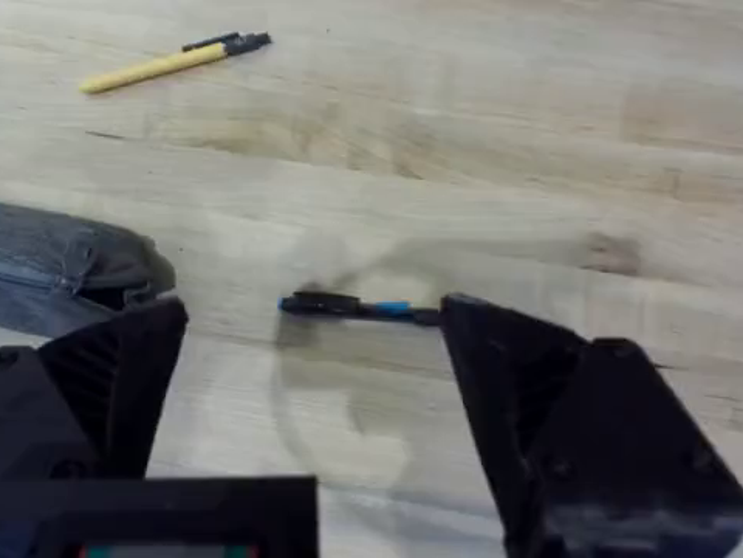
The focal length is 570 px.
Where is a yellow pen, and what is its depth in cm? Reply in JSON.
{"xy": [206, 51], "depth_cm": 40.6}
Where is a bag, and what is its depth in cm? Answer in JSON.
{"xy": [17, 268], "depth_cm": 33.0}
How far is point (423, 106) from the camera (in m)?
0.40
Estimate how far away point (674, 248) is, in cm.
38.1
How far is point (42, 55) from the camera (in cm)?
42.7
